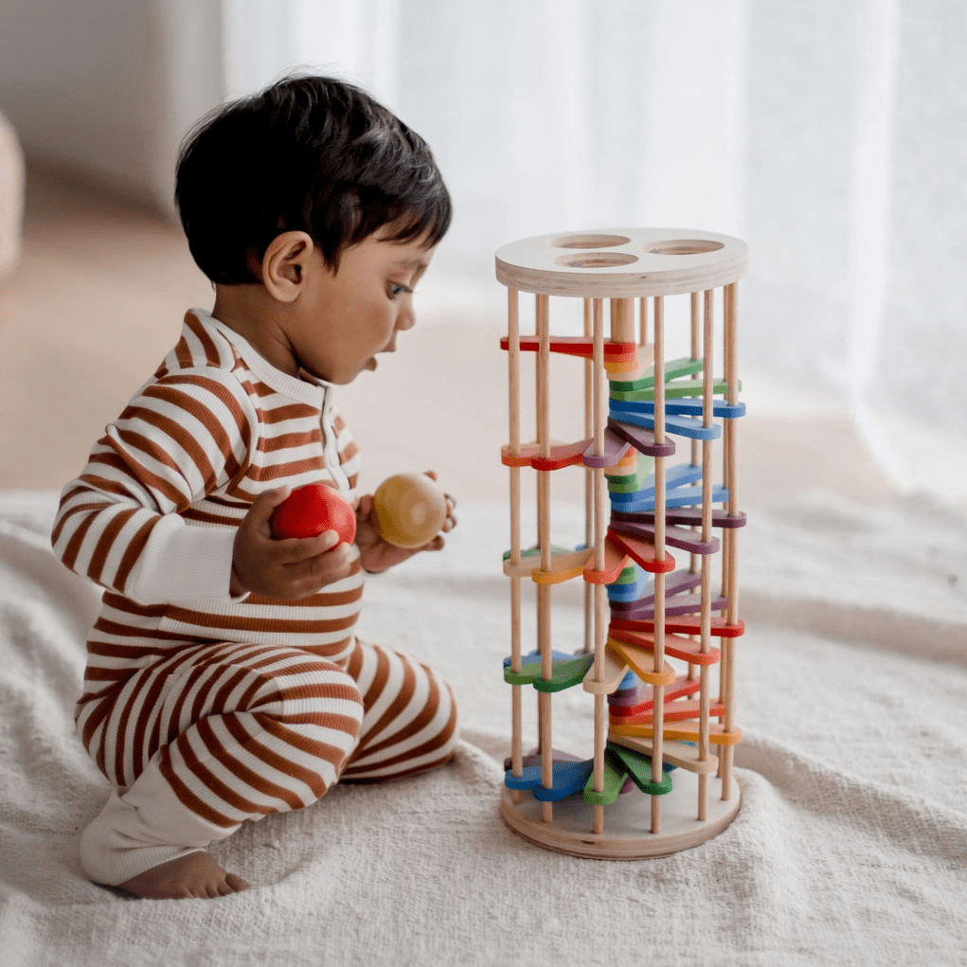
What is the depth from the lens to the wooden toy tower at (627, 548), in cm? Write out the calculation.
Edge pixels: (619, 231), (619, 858)
Real size across the view ~ 36.9 cm
Apparent size = 858 - 231 = 627 px
Focal length ~ 2830 px
Distance = focal length * real size / apparent size = 2830 * 36.9 / 627 = 166.6 cm
